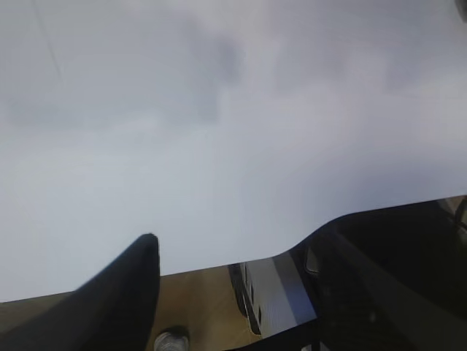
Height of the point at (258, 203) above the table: 0.000 meters
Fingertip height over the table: 0.109 meters
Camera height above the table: 0.211 meters
